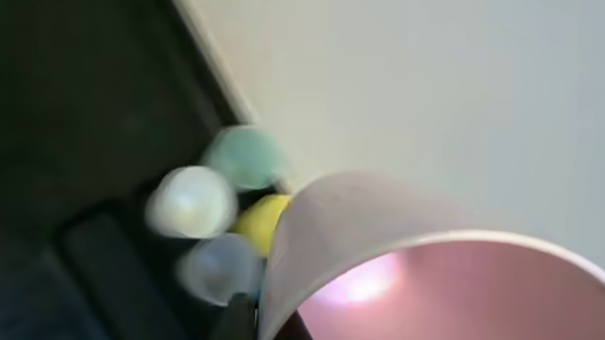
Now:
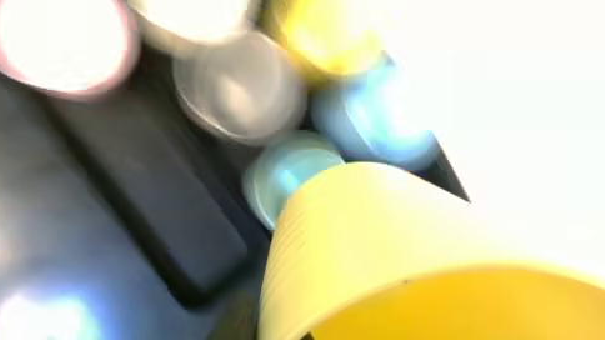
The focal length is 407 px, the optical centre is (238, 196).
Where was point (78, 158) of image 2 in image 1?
[93, 314]
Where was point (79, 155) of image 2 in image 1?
[94, 312]
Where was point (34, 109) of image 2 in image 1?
[61, 275]
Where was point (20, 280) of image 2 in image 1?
out of view
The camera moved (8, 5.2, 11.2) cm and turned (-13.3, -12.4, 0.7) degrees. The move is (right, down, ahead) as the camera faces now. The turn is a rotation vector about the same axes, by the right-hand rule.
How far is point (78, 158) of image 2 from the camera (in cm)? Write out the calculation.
Same point in image 1: (93, 314)
Lens distortion: small
Corrected for the turn = (93, 314) rotated by (13.3, 12.4, -0.7) degrees = (191, 214)
Disparity in x = 191 − 78 = 113 px
Pixels from centre = 191 − 238 = -47 px
Depth = (focal length × move right − pixels from centre × move ahead) ÷ disparity = (407 × 8 − (-47) × 11.2) ÷ 113 = (3256 − (-526.4)) ÷ 113 = 3782.4 ÷ 113 = 33.5 cm
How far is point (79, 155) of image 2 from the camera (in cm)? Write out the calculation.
Same point in image 1: (94, 312)
Lens distortion: small
Corrected for the turn = (94, 312) rotated by (13.3, 12.4, -0.7) degrees = (192, 212)
Disparity in x = 192 − 79 = 113 px
Pixels from centre = 192 − 238 = -46 px
Depth = (focal length × move right − pixels from centre × move ahead) ÷ disparity = (407 × 8 − (-46) × 11.2) ÷ 113 = (3256 − (-515.2)) ÷ 113 = 3771.2 ÷ 113 = 33.4 cm
